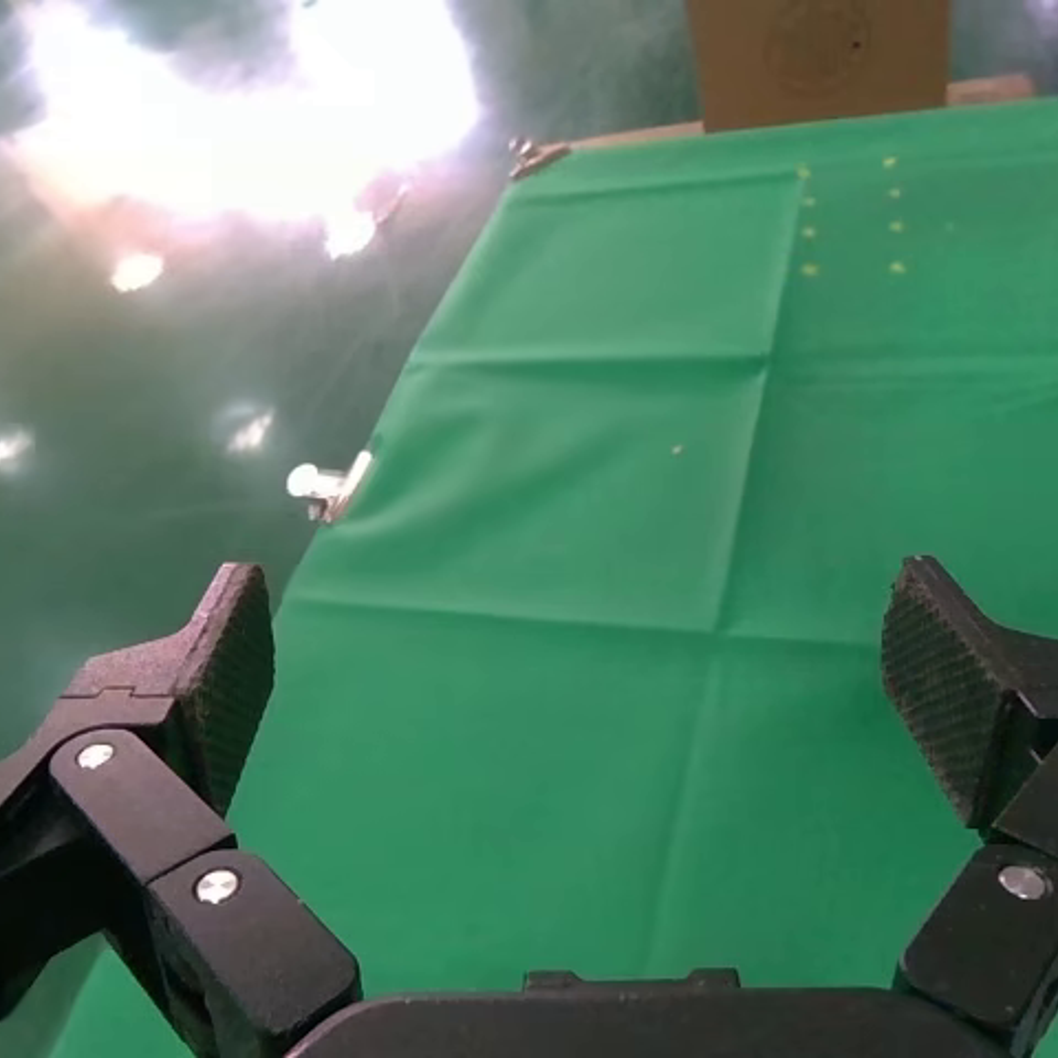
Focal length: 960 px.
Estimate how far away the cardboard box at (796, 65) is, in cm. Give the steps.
Real span ≈ 38.5 cm
Edges: (697, 65), (948, 65)
Span in pixels = 948 - 697 = 251 px
Depth = focal length × real span / span in pixels = 960 × 38.5 / 251 = 147.3 cm
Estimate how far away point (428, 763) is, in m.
0.599
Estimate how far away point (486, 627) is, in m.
0.656
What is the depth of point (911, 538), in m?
0.630
